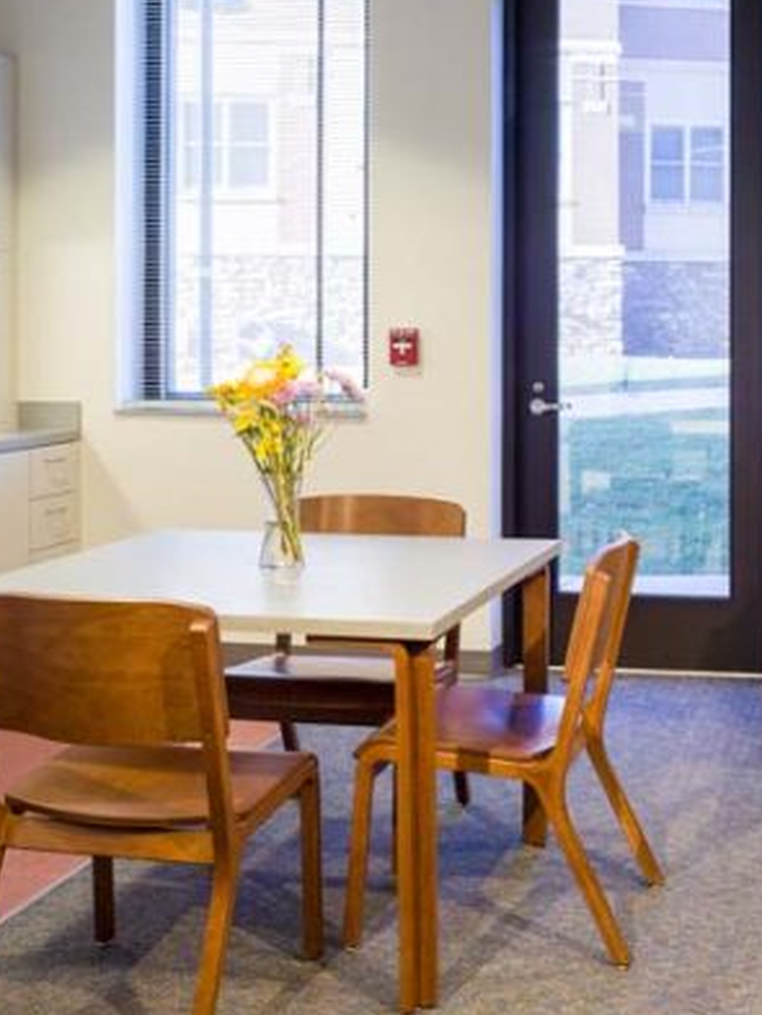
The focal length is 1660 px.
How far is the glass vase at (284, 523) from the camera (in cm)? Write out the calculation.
Edges: (289, 489), (280, 574)
True size ≈ 16.8 cm
Size in the image = sqrt((289 - 280)^2 + (574 - 489)^2) = 85 px
Depth = focal length * true size / size in the image = 1660 * 16.8 / 85 = 328.1 cm
